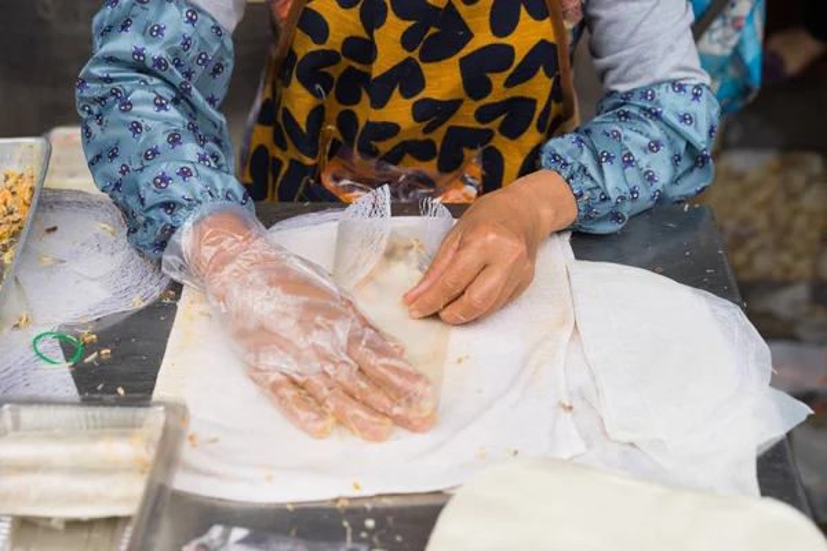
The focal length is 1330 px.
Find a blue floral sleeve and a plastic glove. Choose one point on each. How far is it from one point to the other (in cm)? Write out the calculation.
Blue floral sleeve: at (637, 153), depth ≈ 105.4 cm
Plastic glove: at (297, 331), depth ≈ 89.9 cm
Offset in the image plane ≈ 29.0 cm
Depth offset = 105.4 − 89.9 = 15.5 cm
Distance = √(offset in the image plane² + depth offset²) = √(29.0² + 15.5²) = 32.9 cm
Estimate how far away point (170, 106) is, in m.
1.013
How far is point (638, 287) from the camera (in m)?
0.983
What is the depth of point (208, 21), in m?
1.024
